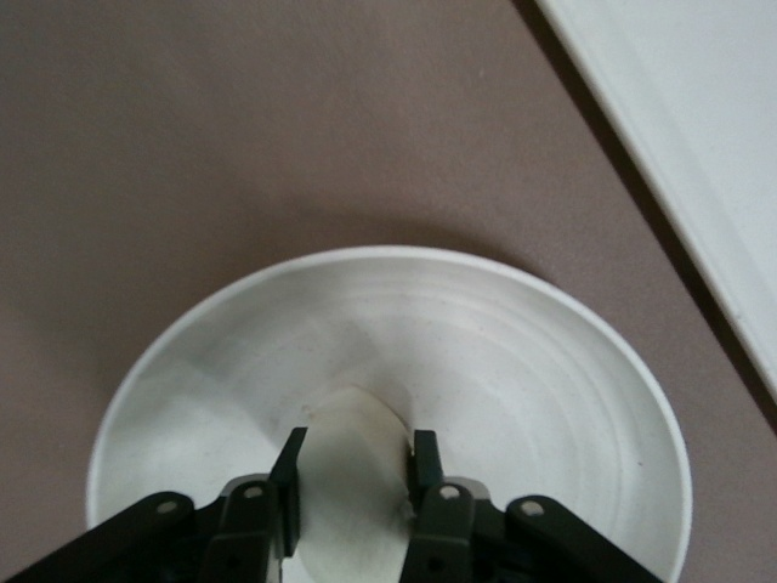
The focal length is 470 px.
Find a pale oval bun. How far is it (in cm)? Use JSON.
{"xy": [355, 468], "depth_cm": 13.1}
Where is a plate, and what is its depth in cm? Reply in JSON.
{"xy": [522, 352], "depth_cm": 16.0}
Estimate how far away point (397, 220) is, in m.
0.153
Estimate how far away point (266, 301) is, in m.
0.151
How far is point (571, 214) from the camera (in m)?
0.153
